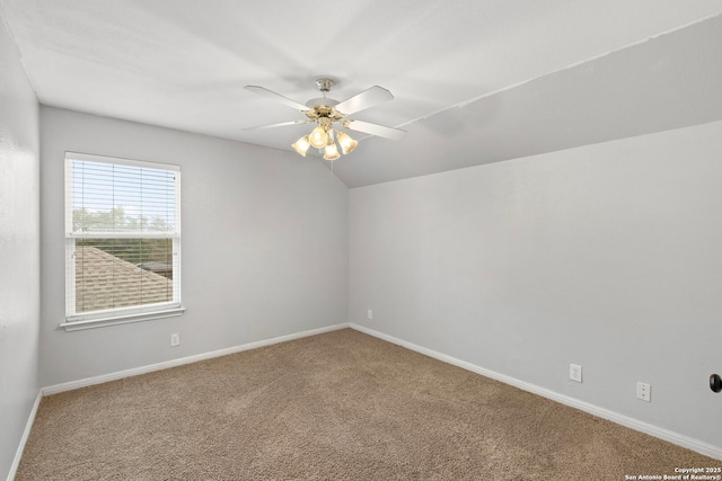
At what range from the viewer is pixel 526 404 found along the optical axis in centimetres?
276

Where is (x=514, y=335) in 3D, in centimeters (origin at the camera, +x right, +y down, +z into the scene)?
(136, 84, 313)

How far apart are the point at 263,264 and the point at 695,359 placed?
3.78 meters

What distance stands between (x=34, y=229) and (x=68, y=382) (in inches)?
52.8

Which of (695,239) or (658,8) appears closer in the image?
(658,8)

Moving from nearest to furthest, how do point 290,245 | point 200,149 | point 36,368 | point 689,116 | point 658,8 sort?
point 658,8 → point 689,116 → point 36,368 → point 200,149 → point 290,245

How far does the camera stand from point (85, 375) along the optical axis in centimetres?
304

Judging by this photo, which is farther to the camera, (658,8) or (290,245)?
(290,245)

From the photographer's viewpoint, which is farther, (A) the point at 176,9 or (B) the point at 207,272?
(B) the point at 207,272

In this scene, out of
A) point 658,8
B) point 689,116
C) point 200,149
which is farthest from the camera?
point 200,149

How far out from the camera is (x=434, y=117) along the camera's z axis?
3.01m

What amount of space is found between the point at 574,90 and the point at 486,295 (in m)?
1.85

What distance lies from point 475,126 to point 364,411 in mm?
2439

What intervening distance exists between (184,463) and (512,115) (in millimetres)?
3203

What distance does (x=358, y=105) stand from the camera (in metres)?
1.99

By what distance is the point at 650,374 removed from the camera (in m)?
2.36

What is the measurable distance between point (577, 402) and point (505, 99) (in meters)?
2.36

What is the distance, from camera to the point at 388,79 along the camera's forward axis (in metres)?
2.33

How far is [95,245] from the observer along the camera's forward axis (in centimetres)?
309

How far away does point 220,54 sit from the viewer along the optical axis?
2027 mm

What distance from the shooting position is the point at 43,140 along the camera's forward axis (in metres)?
2.83

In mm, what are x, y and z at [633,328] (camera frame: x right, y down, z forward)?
(1878, 607, 2434)

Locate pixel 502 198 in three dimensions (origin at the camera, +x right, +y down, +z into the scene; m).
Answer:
(1.29, -0.38, 3.22)
